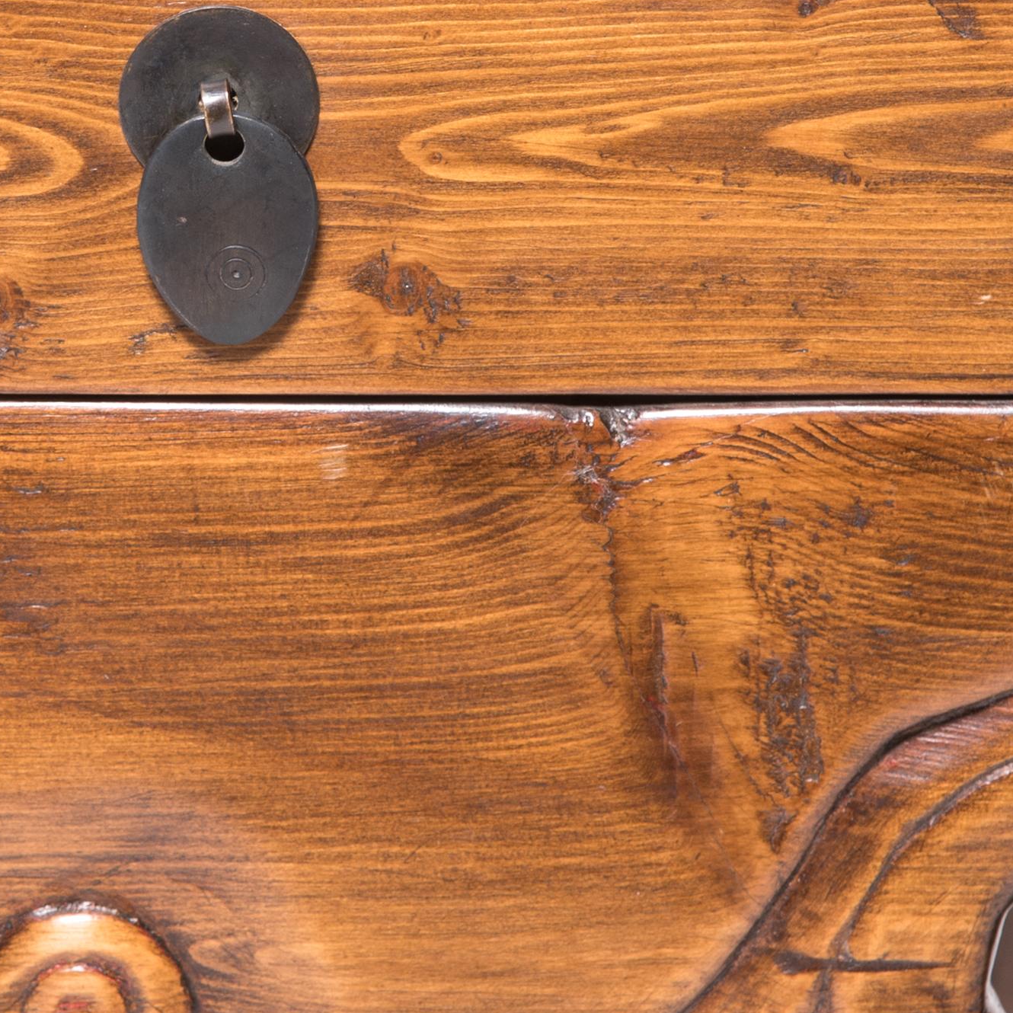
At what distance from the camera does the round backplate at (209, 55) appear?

Looks like 49.4 centimetres.

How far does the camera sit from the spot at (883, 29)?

49.3 centimetres from the camera.

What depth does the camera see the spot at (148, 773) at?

It's roughly 51.8 centimetres from the lens.

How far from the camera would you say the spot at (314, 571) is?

51.2 centimetres from the camera.

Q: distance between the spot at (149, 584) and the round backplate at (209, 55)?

Somewhere around 11.3 centimetres.

